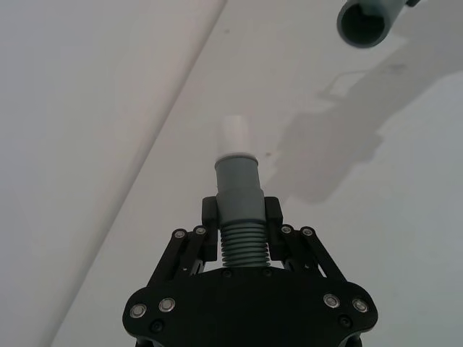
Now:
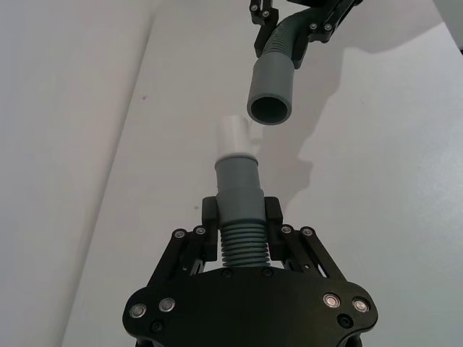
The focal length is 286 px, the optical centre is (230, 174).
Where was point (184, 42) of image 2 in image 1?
out of view
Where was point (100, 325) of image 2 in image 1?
[148, 246]
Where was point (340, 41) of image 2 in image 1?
out of view
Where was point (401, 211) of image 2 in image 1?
out of view
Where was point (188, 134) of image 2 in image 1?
[271, 81]
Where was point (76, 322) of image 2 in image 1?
[125, 236]
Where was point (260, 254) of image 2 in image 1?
on the gripper
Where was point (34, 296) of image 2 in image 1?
[88, 202]
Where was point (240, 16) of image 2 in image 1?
out of view
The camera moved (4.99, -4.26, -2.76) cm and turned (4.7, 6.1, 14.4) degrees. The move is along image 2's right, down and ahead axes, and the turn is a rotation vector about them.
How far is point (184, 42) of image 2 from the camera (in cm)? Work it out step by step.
In image 1: out of view, so can't triangulate
Estimated depth ≈ 62.8 cm
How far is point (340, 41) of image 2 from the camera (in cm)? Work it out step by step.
In image 1: out of view, so can't triangulate
Estimated depth ≈ 44.5 cm
